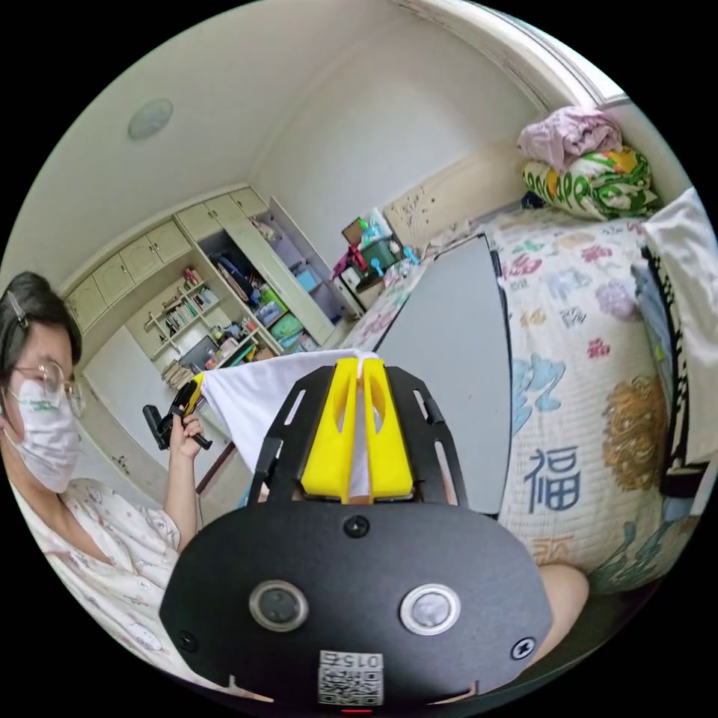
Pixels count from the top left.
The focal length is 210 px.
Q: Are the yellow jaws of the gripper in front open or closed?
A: The yellow jaws are closed, pinching a piece of white cloth.
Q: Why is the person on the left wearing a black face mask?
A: The person's face mask is actually white, not black.
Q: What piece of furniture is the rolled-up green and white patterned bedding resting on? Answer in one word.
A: Bed
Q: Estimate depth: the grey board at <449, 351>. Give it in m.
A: Looks like 0.73 meters.
